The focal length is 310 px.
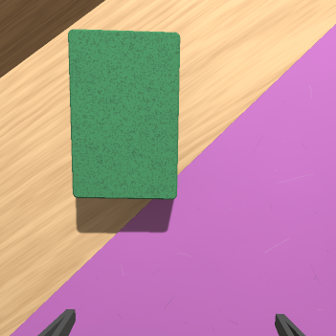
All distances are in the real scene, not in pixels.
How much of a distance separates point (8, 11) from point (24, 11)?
32mm

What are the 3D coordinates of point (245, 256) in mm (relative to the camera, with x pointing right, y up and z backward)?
(64, -73, -253)

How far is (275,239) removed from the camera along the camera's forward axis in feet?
0.82

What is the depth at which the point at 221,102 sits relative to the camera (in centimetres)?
23.8

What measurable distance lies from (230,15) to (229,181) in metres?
0.12

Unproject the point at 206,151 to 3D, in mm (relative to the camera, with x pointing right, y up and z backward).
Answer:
(30, 13, -242)

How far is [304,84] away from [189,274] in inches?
6.99

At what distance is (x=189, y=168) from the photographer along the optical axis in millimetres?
244

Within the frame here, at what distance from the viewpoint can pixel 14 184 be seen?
9.89 inches

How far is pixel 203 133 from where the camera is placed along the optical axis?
0.24 m

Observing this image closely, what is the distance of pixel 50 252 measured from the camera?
259mm

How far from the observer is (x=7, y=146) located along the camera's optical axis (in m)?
0.25

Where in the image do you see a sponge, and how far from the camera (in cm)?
(123, 113), 20.7 cm

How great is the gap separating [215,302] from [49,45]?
0.24 meters

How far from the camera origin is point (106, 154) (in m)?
0.21
